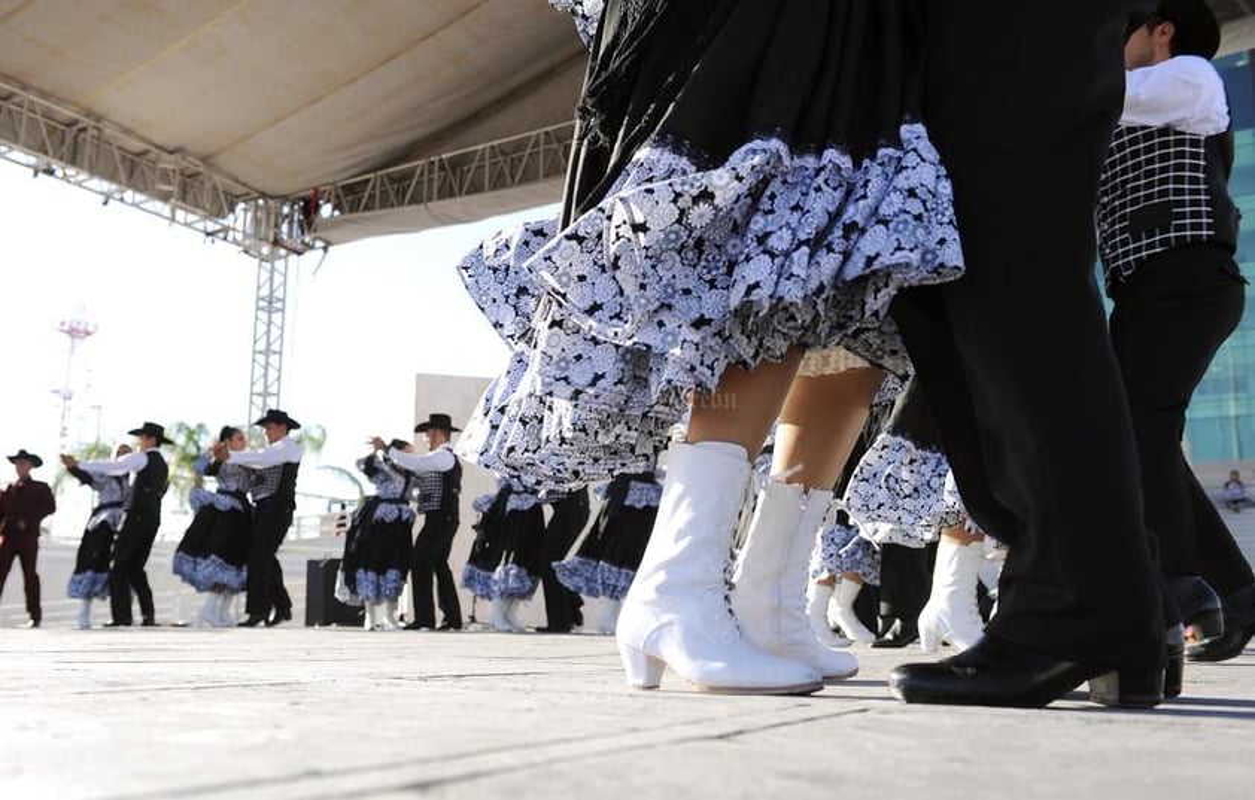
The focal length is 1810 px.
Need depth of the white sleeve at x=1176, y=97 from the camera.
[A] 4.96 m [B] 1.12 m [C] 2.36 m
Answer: [A] 4.96 m
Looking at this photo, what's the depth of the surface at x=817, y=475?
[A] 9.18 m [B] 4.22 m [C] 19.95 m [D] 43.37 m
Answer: [B] 4.22 m
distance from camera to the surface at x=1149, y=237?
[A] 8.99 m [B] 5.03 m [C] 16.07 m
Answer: [B] 5.03 m
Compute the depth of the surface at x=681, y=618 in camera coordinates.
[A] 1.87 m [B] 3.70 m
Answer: [B] 3.70 m
